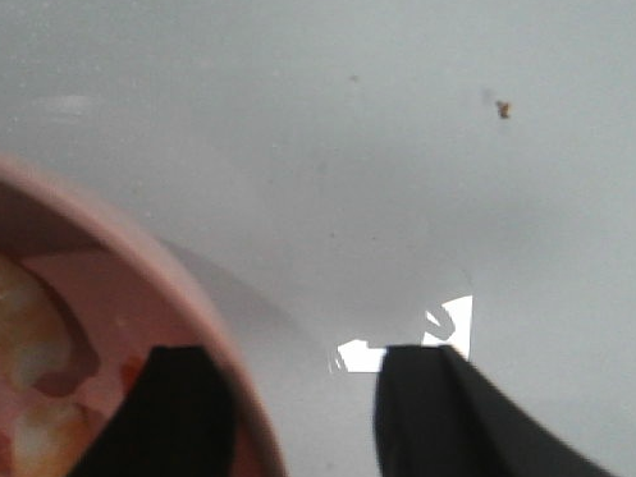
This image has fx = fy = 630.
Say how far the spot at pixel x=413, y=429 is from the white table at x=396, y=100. 7.8 cm or so.
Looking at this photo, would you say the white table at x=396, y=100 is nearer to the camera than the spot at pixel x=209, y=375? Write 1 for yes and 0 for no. 0
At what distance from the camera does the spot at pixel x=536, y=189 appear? About 14.7 cm.
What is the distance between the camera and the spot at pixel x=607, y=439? 16.1 cm.
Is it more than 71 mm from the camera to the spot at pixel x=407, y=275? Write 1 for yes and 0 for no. 1
